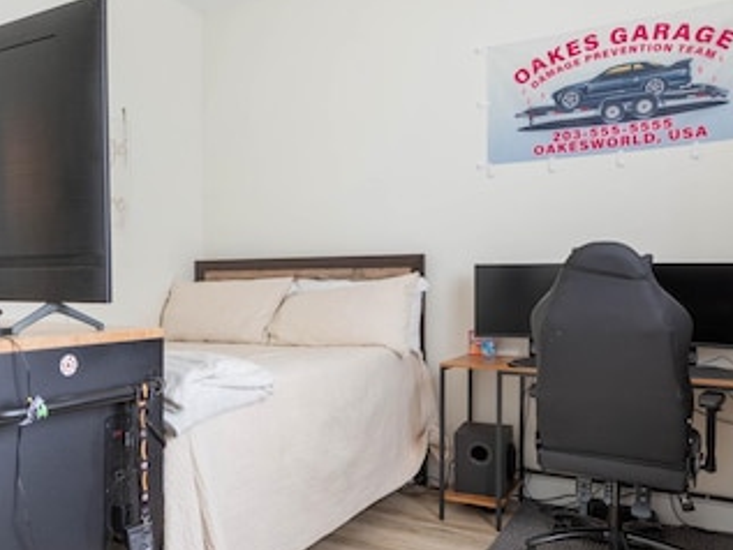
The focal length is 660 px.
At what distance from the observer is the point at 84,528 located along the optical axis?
129 cm

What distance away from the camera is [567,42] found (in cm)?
324

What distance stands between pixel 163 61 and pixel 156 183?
2.41 feet

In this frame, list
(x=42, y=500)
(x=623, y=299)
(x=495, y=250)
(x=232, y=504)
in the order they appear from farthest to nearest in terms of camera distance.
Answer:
(x=495, y=250) > (x=623, y=299) > (x=232, y=504) > (x=42, y=500)

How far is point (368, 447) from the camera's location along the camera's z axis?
8.51 ft

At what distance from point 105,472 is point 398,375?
69.5 inches

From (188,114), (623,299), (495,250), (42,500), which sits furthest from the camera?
(188,114)

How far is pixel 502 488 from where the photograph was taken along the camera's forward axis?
290cm

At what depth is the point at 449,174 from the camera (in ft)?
11.2

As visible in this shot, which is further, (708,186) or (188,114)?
(188,114)

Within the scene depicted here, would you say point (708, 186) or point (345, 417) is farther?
point (708, 186)

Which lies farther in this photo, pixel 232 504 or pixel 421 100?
pixel 421 100

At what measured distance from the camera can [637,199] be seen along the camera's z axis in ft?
10.2

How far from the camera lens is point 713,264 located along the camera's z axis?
113 inches

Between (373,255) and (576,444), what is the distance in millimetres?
1502

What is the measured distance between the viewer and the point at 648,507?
9.36 feet

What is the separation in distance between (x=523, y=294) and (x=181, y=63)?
2394 millimetres

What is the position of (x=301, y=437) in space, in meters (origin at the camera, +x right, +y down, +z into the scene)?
(-0.22, 0.53, 2.11)

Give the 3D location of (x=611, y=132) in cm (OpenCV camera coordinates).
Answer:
(105, -63, 317)

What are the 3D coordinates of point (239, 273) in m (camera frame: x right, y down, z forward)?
(-0.76, -0.01, 3.76)

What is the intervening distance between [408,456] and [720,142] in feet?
6.07

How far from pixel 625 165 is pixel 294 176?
166cm

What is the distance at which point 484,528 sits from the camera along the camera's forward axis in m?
2.84
